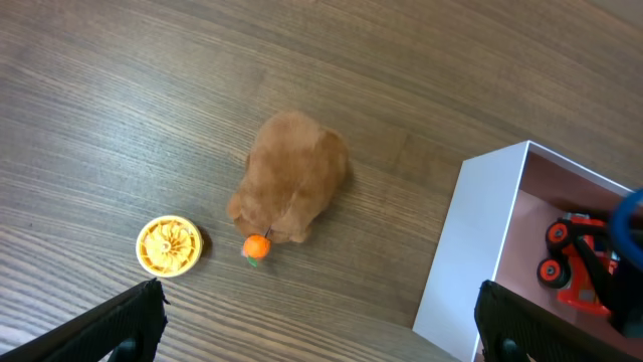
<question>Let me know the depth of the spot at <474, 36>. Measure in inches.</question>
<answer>approx. 15.5 in</answer>
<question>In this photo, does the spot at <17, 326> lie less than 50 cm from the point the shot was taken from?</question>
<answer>yes</answer>
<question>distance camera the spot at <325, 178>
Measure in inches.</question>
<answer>approx. 9.7 in</answer>
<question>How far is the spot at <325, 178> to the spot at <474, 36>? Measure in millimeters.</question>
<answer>approx. 293 mm</answer>
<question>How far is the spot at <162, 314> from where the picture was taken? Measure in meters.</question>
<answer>approx. 0.096 m</answer>
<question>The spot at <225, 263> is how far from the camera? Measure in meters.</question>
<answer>approx. 0.299 m</answer>
